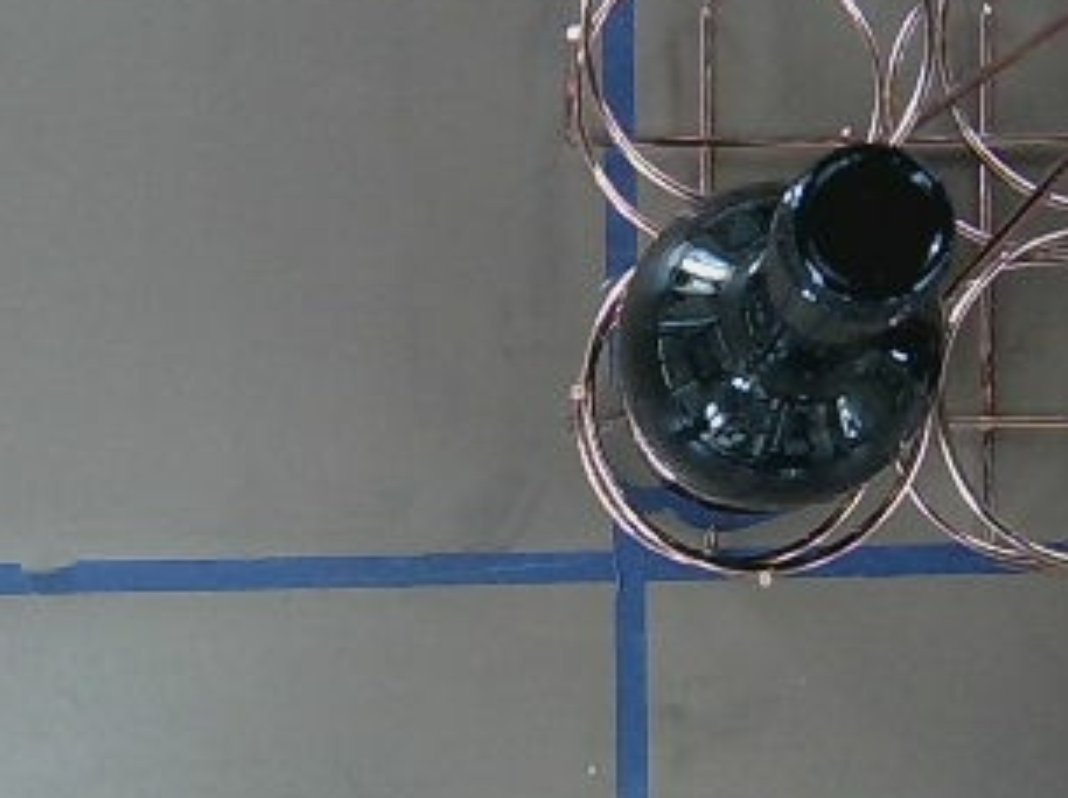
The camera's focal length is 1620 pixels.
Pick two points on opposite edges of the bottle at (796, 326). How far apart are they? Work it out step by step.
Physical size ~ 6.8 cm
Edges: (743, 190), (858, 487)
Size in the image = sqrt((858 - 743)**2 + (487 - 190)**2) = 318 px
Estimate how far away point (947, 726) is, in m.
0.512
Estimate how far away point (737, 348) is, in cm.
32.7
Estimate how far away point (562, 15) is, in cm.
50.4
